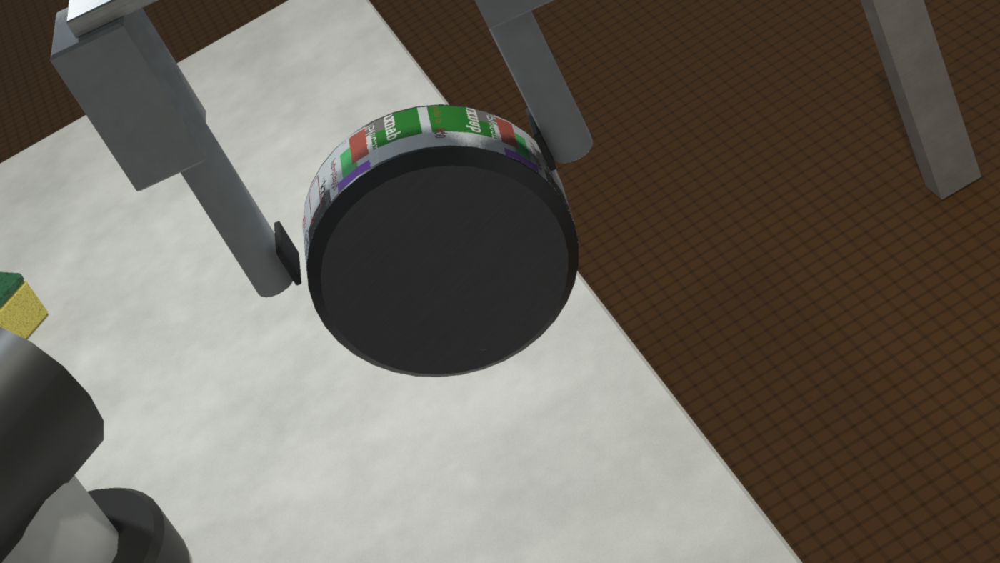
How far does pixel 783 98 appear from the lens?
9.357 feet

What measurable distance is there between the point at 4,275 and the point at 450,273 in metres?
0.72

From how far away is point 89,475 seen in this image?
1.10 meters

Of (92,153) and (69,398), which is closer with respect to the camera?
(69,398)

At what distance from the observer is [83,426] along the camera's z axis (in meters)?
0.94

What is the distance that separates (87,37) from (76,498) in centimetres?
46.1

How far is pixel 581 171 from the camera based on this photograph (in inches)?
115.08

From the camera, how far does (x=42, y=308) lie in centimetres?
125.9

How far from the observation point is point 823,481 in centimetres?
222.6

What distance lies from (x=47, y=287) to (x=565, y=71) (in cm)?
195.1

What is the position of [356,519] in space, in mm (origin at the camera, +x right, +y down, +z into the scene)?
(-73, 120, 979)

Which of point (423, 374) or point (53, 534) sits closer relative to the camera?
point (423, 374)

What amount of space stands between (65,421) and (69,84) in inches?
16.24

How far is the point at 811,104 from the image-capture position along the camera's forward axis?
281.1cm

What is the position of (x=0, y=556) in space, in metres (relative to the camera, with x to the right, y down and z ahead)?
(-0.238, 0.131, 0.919)

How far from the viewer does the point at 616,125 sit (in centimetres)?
298.1

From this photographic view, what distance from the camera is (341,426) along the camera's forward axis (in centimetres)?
104.4

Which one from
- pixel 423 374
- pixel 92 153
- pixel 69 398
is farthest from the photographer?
pixel 92 153

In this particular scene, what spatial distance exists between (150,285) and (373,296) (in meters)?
0.67

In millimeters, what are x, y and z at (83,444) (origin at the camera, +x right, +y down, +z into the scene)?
(-204, 80, 946)

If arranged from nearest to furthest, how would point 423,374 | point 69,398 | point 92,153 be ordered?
point 423,374
point 69,398
point 92,153

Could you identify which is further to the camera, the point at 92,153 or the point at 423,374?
the point at 92,153

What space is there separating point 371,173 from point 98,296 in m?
0.72
